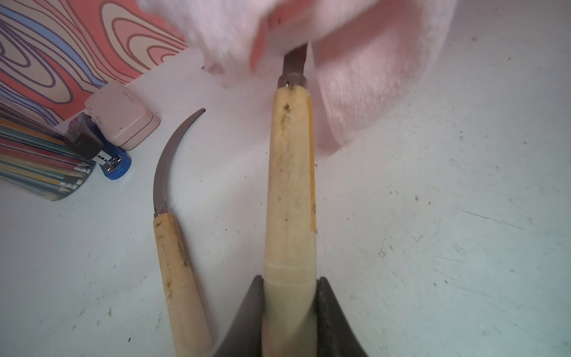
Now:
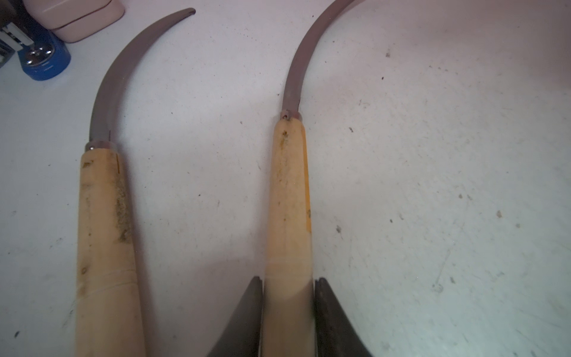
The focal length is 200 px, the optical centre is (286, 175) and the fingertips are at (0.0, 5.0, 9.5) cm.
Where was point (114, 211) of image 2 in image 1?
[178, 249]
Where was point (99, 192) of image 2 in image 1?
[168, 239]
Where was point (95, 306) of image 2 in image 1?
[178, 302]
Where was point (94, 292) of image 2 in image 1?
[176, 295]
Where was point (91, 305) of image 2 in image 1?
[176, 302]
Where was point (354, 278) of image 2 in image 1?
[329, 259]
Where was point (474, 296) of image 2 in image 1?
[406, 254]
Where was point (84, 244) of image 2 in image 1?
[166, 270]
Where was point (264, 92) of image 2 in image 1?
[257, 153]
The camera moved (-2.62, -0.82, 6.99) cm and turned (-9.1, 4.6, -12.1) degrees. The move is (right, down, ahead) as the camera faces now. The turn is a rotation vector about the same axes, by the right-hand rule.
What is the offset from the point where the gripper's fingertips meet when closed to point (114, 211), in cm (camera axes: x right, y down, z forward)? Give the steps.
Same point in image 1: (178, 249)
Lens distortion: small
Without the rotation = (178, 249) rotated by (9.1, -4.6, 12.1) degrees = (151, 192)
Shift in x = 151 - 114 = 37 px
Pixels from centre = 151 - 286 = -135 px
Depth = (focal length * move right - pixels from centre * move ahead) / shift = (200 * (-2.62) - (-135) * 6.99) / 37 = (-524 - (-943.65)) / 37 = 419.65 / 37 = 11.3 cm
Right of the camera: about -9.8 cm
Down from the camera: about 1.9 cm
From the fingertips = (right, down, depth) - fingertips = (-9.8, 1.9, 11.3) - (0.0, 5.0, 9.5) = (-9.8, -3.1, 1.8) cm
Is that point where the fingertips would close? no
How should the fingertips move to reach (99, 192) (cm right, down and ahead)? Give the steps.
Same point in image 1: (168, 239)
Lens distortion: small
Without the rotation = (168, 239) rotated by (9.1, -4.6, 12.1) degrees = (141, 180)
Shift in x = 141 - 99 = 42 px
Pixels from centre = 141 - 286 = -145 px
Depth = (focal length * move right - pixels from centre * move ahead) / shift = (200 * (-2.62) - (-145) * 6.99) / 42 = (-524 - (-1013.55)) / 42 = 489.55 / 42 = 11.7 cm
Right of the camera = (x - centre x) * depth / focal length = (99 - 286) * 11.7 / 200 = -10.9 cm
Down from the camera = (y - centre y) * depth / focal length = (192 - 175) * 11.7 / 200 = 1.0 cm
From the fingertips = (right, down, depth) - fingertips = (-10.9, 1.0, 11.7) - (0.0, 5.0, 9.5) = (-10.9, -4.0, 2.2) cm
Is that point where the fingertips would close? no
